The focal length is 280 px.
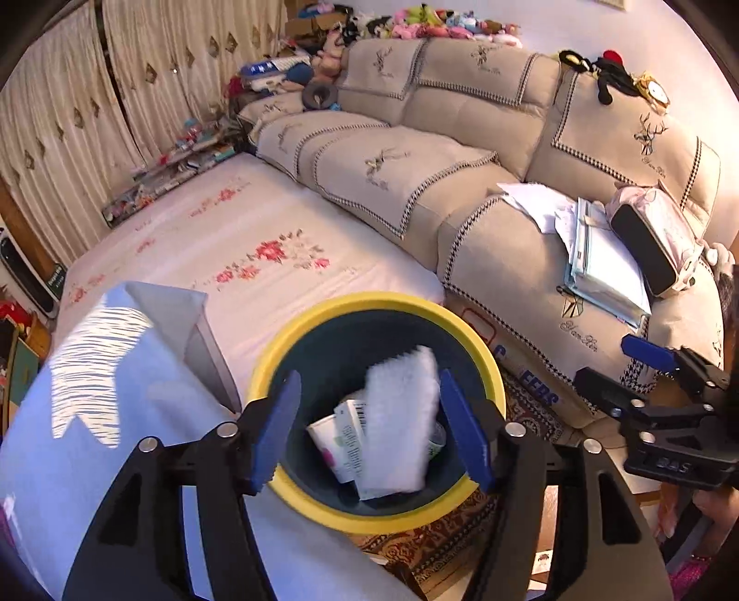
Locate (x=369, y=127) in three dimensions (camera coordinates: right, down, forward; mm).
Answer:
(11, -907, 1256)

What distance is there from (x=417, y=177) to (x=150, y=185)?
2.064m

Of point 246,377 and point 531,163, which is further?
point 531,163

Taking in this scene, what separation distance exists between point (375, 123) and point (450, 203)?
90.9 centimetres

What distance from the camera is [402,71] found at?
3.808 feet

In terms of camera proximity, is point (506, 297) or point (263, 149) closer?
point (506, 297)

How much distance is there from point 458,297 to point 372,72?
4.720 ft

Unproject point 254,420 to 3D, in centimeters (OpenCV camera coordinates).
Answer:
(-3.6, 3.6, 8.0)

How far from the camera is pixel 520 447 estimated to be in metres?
0.066

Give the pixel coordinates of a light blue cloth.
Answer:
(93,416)

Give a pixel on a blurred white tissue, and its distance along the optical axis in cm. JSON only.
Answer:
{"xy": [402, 426], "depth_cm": 26.1}

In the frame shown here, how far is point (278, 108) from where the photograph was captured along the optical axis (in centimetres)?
145.1

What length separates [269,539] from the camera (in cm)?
12.7

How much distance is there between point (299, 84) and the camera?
4.873 ft

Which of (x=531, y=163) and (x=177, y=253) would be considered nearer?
(x=531, y=163)

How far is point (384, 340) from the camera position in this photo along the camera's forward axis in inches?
13.45

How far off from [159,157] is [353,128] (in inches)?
70.37

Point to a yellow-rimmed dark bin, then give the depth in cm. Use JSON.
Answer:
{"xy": [481, 352], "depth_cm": 26.0}

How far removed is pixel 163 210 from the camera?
1470mm

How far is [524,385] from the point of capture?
835 mm
